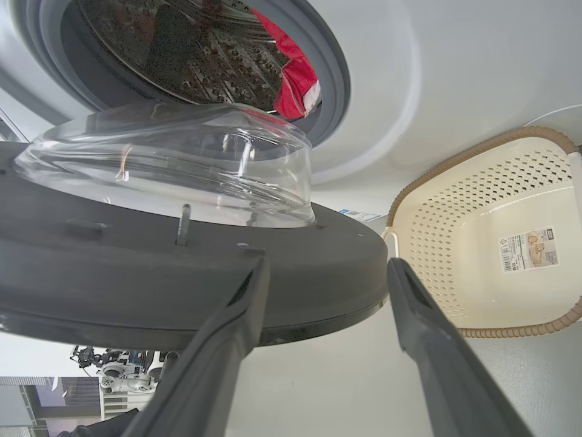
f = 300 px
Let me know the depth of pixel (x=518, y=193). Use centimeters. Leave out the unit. 42.2
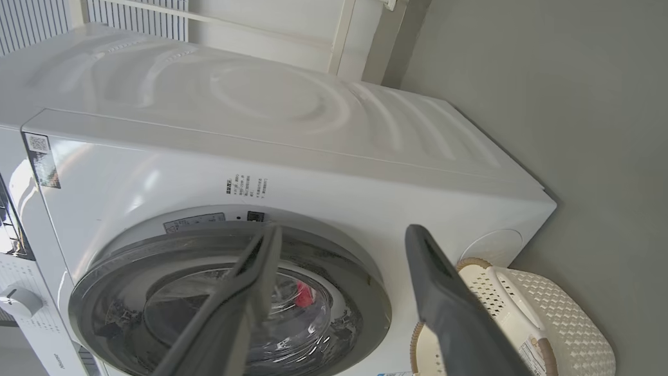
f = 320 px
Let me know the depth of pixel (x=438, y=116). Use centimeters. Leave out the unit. 68.4
